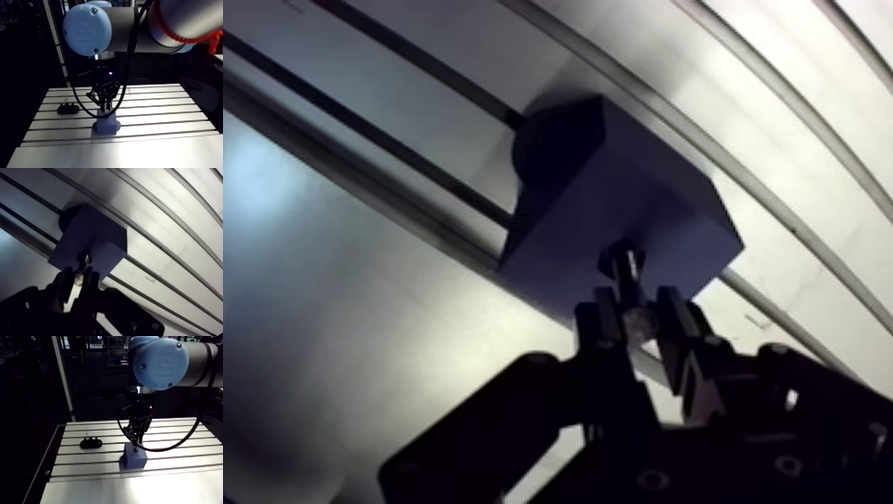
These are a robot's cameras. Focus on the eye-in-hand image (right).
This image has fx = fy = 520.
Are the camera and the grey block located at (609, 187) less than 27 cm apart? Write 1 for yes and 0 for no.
1
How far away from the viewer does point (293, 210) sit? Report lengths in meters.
About 0.269 m.
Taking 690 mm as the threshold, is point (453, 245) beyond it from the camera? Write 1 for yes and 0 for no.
0
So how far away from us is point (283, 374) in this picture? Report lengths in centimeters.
About 34.4 cm.
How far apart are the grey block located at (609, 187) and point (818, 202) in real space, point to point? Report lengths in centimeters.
About 14.5 cm.
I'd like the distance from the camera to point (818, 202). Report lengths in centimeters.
About 26.2 cm.
